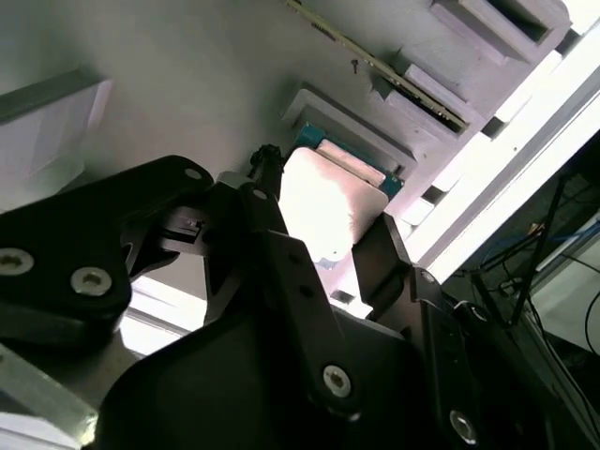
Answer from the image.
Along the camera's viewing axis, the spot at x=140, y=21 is 141 mm out.
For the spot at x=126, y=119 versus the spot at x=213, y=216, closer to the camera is the spot at x=213, y=216.
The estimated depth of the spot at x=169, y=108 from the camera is 158 mm.
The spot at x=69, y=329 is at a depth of 60 mm.
